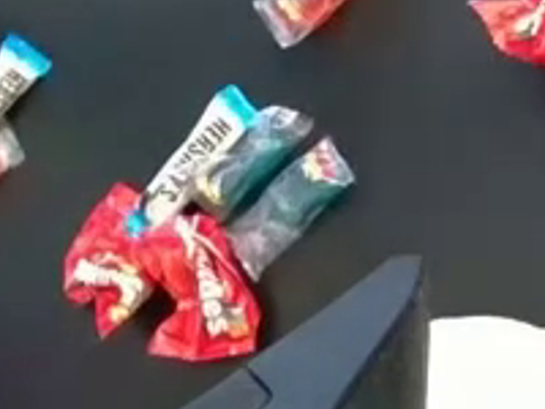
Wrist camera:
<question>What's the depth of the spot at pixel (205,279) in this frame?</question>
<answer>Somewhere near 45 cm.</answer>
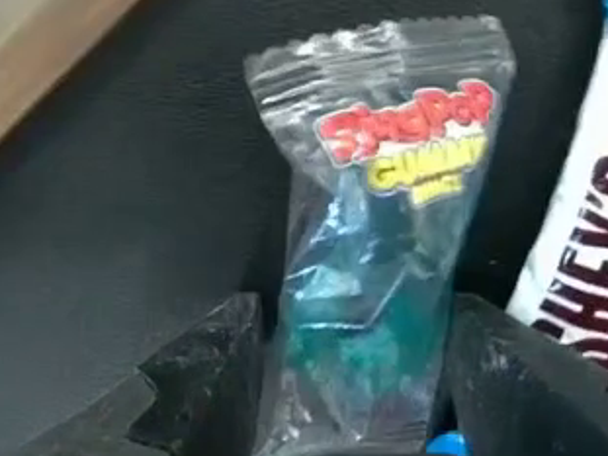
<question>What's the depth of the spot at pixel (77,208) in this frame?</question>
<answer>Somewhere near 10 cm.</answer>
